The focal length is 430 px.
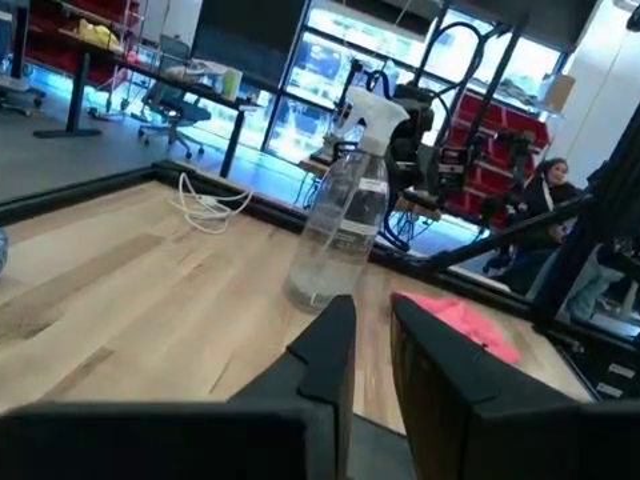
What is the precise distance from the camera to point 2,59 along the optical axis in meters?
3.762

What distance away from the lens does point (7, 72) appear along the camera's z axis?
149.77 inches

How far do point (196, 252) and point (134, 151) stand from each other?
3.535 m

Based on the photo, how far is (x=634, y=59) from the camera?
3392 mm

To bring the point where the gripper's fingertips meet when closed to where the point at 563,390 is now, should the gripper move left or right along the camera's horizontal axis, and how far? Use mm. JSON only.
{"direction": "right", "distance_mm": 283}

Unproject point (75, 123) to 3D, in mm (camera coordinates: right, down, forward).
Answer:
(-2004, -957, 3598)

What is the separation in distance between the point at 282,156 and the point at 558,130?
2379 millimetres

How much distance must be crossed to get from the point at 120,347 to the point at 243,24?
13.622 feet

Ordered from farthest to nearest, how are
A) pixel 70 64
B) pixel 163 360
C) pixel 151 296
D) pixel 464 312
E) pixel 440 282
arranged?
1. pixel 70 64
2. pixel 440 282
3. pixel 464 312
4. pixel 151 296
5. pixel 163 360

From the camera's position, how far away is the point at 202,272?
0.503 m

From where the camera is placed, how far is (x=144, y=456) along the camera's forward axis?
36mm

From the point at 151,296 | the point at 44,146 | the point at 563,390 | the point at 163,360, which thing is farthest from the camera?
the point at 44,146

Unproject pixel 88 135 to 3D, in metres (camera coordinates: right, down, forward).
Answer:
(-1.963, -0.889, 3.725)

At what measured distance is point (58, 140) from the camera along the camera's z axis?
337.4 centimetres

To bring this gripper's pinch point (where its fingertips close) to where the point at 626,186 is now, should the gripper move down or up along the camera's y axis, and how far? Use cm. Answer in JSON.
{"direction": "up", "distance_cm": 11.0}

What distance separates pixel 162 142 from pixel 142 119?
0.911 feet

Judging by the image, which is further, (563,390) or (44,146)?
(44,146)

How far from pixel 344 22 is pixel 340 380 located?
418.3cm

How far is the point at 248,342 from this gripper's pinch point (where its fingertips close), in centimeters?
31.8

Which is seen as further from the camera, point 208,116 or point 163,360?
point 208,116

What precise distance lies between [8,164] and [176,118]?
1620 mm

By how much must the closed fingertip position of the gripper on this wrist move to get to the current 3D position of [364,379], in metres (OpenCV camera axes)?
(0.029, 0.112, 0.298)

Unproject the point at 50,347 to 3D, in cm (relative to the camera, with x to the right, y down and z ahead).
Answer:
(-20.1, 8.0, 32.6)

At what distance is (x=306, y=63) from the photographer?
388.6cm

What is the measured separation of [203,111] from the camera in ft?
13.106

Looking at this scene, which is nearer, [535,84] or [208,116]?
[535,84]

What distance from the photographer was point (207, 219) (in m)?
0.658
